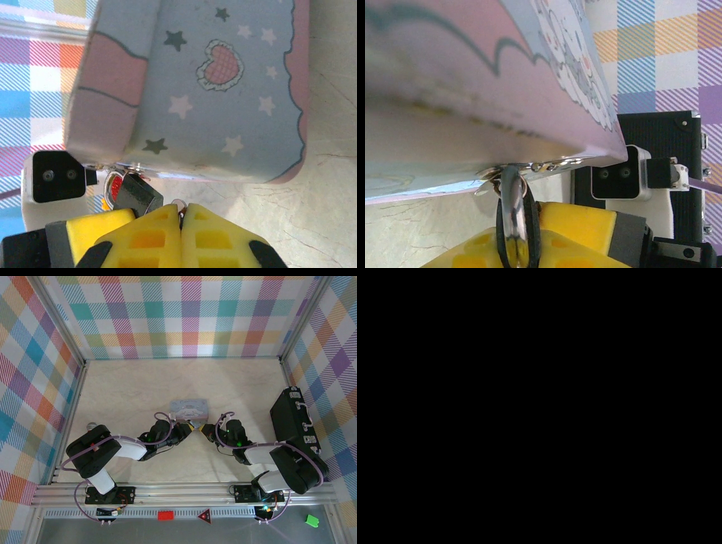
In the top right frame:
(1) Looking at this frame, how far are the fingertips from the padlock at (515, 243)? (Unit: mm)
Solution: 29
